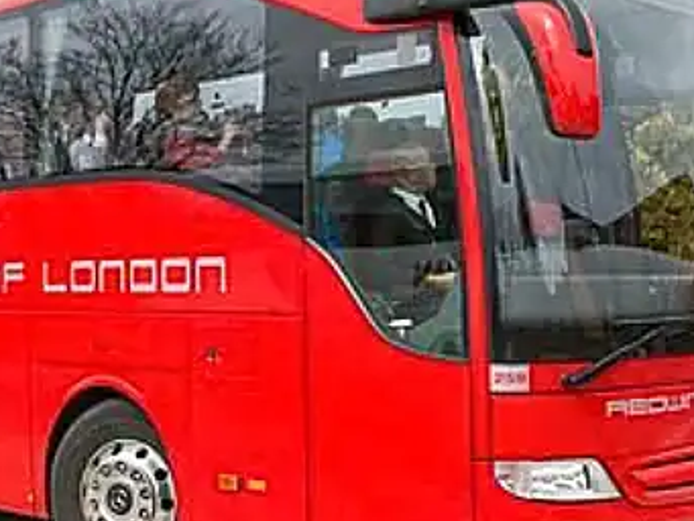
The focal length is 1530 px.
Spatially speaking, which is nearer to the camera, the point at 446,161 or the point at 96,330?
the point at 446,161

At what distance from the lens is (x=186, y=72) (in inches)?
314

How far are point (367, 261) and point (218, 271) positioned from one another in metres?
1.05

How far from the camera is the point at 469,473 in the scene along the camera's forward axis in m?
6.44

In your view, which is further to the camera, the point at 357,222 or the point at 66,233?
the point at 66,233

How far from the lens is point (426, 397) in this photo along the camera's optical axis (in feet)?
21.7

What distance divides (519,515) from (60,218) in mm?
3546

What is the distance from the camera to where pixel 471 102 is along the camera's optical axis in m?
6.55

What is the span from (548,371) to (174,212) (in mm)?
2402

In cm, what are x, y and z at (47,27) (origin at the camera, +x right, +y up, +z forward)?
(-177, 139, 896)

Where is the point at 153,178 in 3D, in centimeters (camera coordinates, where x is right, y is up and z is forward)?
(-103, 44, 806)

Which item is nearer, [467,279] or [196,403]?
[467,279]

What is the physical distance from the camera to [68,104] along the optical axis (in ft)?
28.5

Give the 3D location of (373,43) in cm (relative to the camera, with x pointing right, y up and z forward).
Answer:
(12, 98, 694)

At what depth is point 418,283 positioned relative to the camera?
6.67 meters

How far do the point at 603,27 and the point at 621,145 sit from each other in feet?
2.07

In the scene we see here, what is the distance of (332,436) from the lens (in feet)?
23.0

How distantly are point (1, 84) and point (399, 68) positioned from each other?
3415mm

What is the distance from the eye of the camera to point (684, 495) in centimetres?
685

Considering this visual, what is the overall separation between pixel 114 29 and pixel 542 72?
11.0ft

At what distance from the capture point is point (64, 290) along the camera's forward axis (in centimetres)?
865
